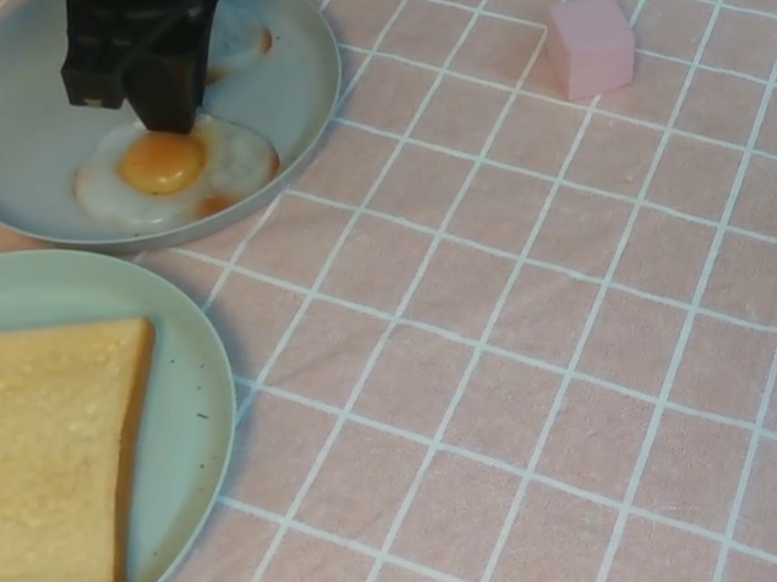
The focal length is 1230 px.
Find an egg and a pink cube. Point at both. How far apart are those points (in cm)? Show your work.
Egg: at (159, 178), depth ≈ 59.2 cm
Pink cube: at (591, 44), depth ≈ 62.1 cm
Gap across the image ≈ 21.8 cm
Depth gap = 62.1 − 59.2 = 2.9 cm
Total distance = √(gap across the image² + depth gap²) = √(21.8² + 2.9²) = 22.0 cm
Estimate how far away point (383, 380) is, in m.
0.530
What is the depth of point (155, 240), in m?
0.566
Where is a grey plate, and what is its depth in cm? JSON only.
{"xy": [13, 133], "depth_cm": 61.9}
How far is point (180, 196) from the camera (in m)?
0.592
